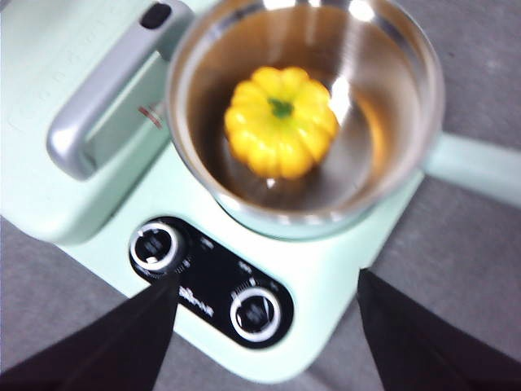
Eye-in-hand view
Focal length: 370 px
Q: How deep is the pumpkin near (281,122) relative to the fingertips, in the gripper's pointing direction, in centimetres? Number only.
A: 13.8
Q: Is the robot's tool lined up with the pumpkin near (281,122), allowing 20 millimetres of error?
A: no
